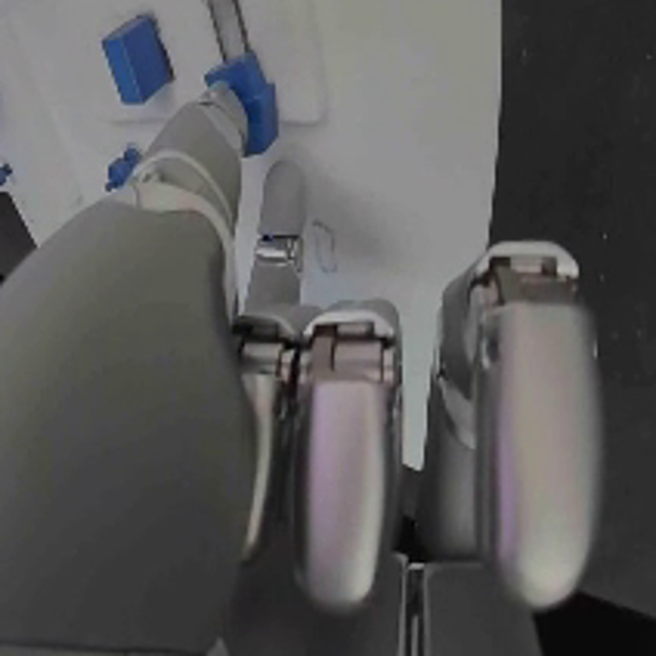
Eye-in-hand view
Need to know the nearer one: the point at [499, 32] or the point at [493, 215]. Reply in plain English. Comparing how far the point at [499, 32] and the point at [493, 215] are from the camera, the nearer is the point at [499, 32].
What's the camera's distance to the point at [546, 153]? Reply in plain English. The distance from the camera to the point at [546, 153] is 114 mm.
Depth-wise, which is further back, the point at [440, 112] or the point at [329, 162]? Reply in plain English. Of the point at [440, 112] and the point at [329, 162], the one with the larger depth is the point at [329, 162].
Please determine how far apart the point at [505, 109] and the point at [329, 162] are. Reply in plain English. In the real scene, the point at [505, 109] and the point at [329, 162] are separated by 59 mm, point to point.
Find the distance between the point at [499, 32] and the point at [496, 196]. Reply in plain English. A straight line from the point at [499, 32] to the point at [496, 196] would be 42 mm long.
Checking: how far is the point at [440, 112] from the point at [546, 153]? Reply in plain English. From the point at [440, 112] to the point at [546, 153] it is 33 mm.
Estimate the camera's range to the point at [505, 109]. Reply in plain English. From where the picture was taken, the point at [505, 109] is about 111 mm away.
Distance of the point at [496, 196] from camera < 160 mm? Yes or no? Yes
